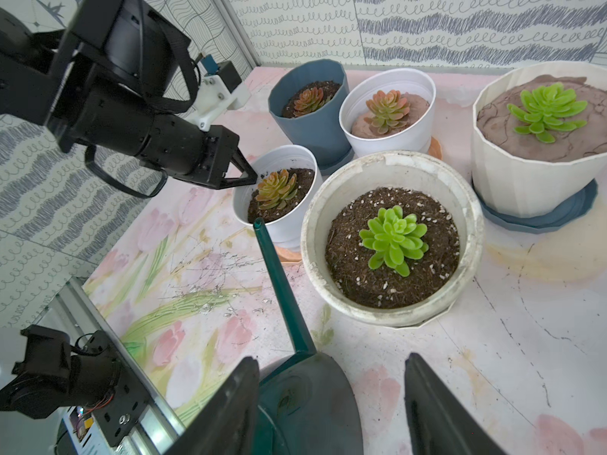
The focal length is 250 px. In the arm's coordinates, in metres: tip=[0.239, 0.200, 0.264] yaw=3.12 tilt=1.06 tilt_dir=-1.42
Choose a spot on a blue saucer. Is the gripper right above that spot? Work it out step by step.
Blue saucer: pixel (575, 206)
Going straight down, the gripper lands at: (393, 389)
Error right in the image ≈ 0.241 m
Error up in the image ≈ 0.175 m
Image right, in the arm's axes = (cos(yaw), sin(yaw)) = (cos(3.12), sin(3.12)) = (-1.000, 0.022)
Image up, in the arm's axes = (-sin(yaw), cos(yaw)) = (-0.022, -1.000)
Move = error right × image right + error up × image up = 0.241 × (-1.000, 0.022) + 0.175 × (-0.022, -1.000) = (-0.245, -0.170) m
New position = tip + move = (0.239, 0.200) + (-0.245, -0.170) = (-0.006, 0.030) m
Distance to move = √((-0.245)² + (-0.170)²) = 0.298 m
Lined up (within 0.02 m)? 0.298 ≥ 0.02, so no
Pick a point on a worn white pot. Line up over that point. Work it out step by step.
Worn white pot: pixel (411, 169)
Going straight down, the gripper lands at: (393, 389)
Error right in the image ≈ 0.055 m
Error up in the image ≈ 0.183 m
Image right, in the arm's axes = (cos(yaw), sin(yaw)) = (cos(3.12), sin(3.12)) = (-1.000, 0.022)
Image up, in the arm's axes = (-sin(yaw), cos(yaw)) = (-0.022, -1.000)
Move = error right × image right + error up × image up = 0.055 × (-1.000, 0.022) + 0.183 × (-0.022, -1.000) = (-0.059, -0.182) m
New position = tip + move = (0.239, 0.200) + (-0.059, -0.182) = (0.180, 0.018) m
Distance to move = √((-0.059)² + (-0.182)²) = 0.191 m
Lined up already (within 0.02 m)? 0.191 ≥ 0.02, so no
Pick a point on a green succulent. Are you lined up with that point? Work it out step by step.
Green succulent: pixel (393, 236)
Going straight down, the gripper lands at: (393, 389)
Error right in the image ≈ 0.027 m
Error up in the image ≈ 0.111 m
Image right, in the arm's axes = (cos(yaw), sin(yaw)) = (cos(3.12), sin(3.12)) = (-1.000, 0.022)
Image up, in the arm's axes = (-sin(yaw), cos(yaw)) = (-0.022, -1.000)
Move = error right × image right + error up × image up = 0.027 × (-1.000, 0.022) + 0.111 × (-0.022, -1.000) = (-0.029, -0.110) m
New position = tip + move = (0.239, 0.200) + (-0.029, -0.110) = (0.210, 0.090) m
Distance to move = √((-0.029)² + (-0.110)²) = 0.114 m
Lined up (within 0.02 m)? 0.114 ≥ 0.02, so no
